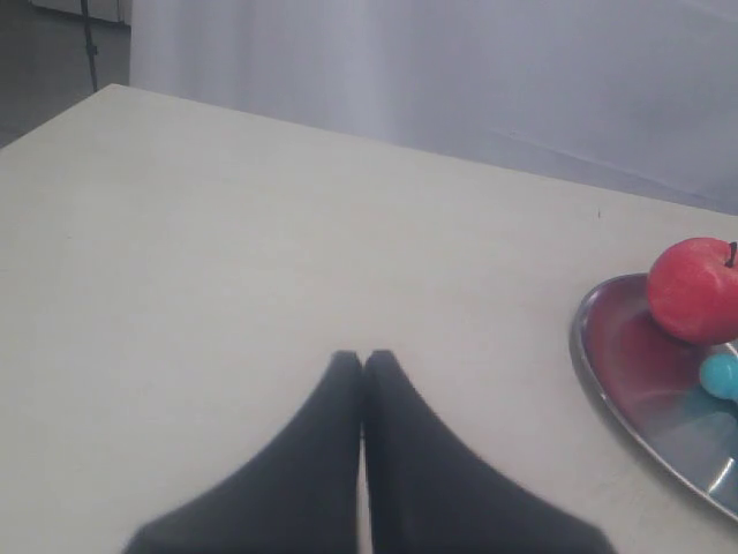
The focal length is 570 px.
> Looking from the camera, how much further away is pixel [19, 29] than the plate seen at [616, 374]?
278.8 centimetres
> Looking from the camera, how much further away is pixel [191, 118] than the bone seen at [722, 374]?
25.6 centimetres
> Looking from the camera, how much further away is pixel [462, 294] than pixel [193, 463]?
15.8 centimetres
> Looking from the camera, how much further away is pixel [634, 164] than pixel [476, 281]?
57.8 centimetres
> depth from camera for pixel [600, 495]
31.2 centimetres
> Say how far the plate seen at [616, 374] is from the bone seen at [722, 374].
6.8 centimetres
